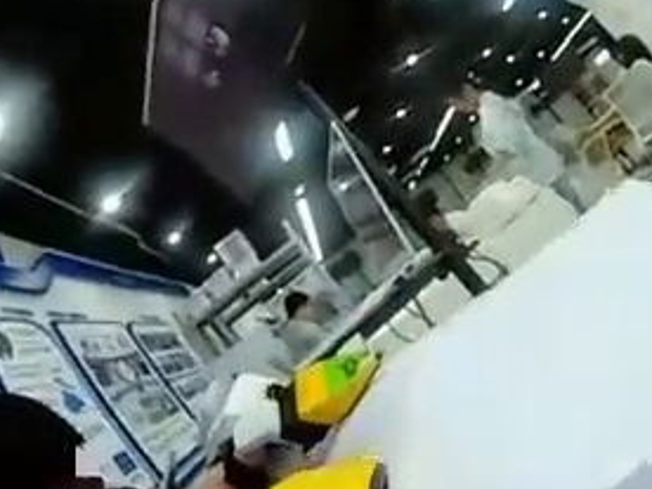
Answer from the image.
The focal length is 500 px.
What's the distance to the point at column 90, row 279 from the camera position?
approx. 337.6 cm

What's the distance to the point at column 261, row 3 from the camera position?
approx. 71.2 cm

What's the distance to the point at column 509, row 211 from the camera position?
approx. 196.0 cm

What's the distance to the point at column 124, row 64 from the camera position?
approx. 258.7 cm

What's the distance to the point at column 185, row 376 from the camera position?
approx. 372.1 cm

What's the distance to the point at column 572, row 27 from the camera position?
approx. 464.3 cm

